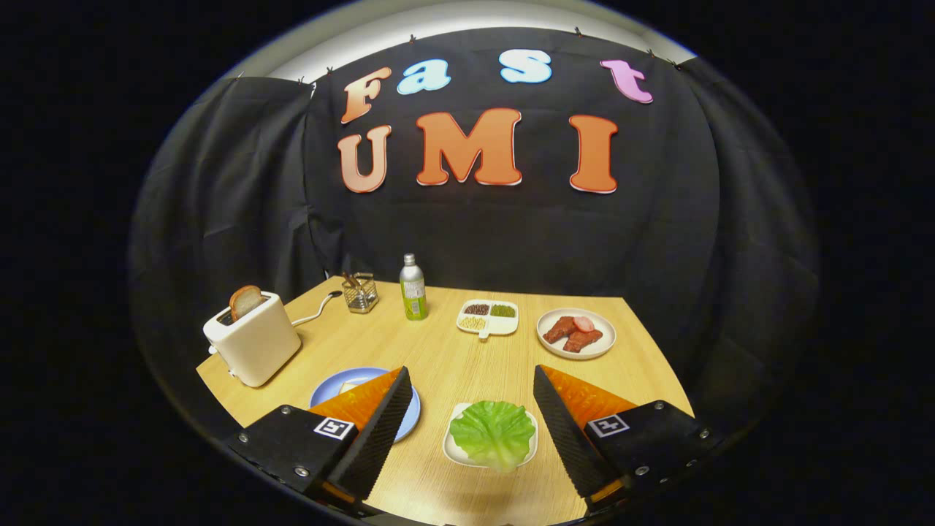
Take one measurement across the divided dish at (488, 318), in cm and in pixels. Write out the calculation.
Actual size ≈ 16.6 cm
Edge pixels: (456, 319), (518, 319)
Size in pixels = 518 - 456 = 62 px
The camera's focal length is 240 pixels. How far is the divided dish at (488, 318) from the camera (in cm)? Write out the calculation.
Distance from the camera = focal length · actual size / size in pixels = 240 · 16.6 / 62 = 64.3 cm
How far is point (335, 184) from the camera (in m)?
0.938
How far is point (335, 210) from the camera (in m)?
1.001
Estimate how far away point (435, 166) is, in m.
0.766
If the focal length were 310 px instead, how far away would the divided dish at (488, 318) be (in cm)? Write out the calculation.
Distance from the camera = focal length · actual size / size in pixels = 310 · 16.6 / 62 = 83.0 cm
